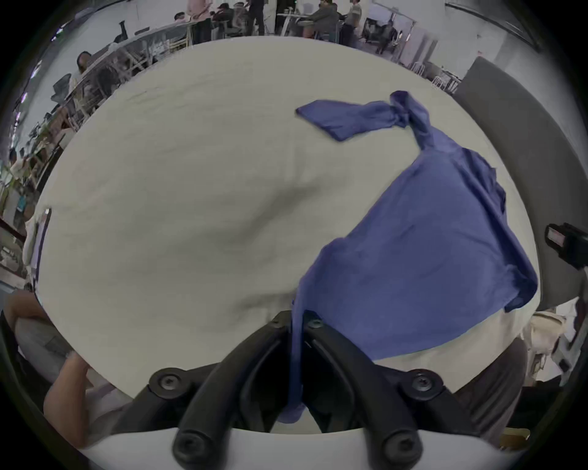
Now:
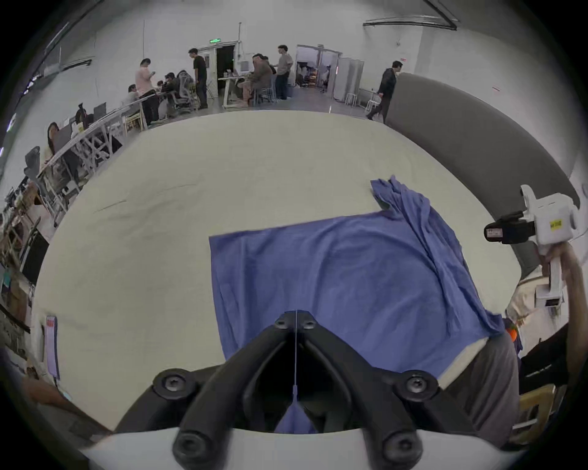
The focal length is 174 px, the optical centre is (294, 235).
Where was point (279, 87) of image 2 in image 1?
[343, 35]
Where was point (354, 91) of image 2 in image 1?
[423, 62]
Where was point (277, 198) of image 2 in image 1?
[345, 97]
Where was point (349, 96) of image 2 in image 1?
[416, 65]
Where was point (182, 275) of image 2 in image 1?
[208, 137]
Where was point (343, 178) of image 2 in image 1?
hidden
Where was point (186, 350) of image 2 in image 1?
[179, 229]
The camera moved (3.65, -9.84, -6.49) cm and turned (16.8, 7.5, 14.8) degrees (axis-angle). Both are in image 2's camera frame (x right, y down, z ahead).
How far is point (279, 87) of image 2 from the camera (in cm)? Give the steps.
Same point in image 1: (343, 35)
Lens distortion: too large to triangulate
Depth ~ 348.7 cm
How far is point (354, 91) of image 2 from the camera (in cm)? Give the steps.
Same point in image 1: (423, 62)
Lens distortion: too large to triangulate
Depth ~ 453.6 cm
